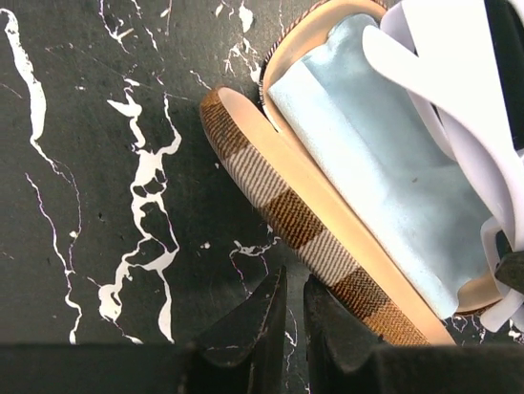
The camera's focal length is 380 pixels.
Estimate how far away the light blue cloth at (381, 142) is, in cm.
18.9
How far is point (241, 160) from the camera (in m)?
0.104
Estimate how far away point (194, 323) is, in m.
0.196
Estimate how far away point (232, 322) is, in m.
0.092
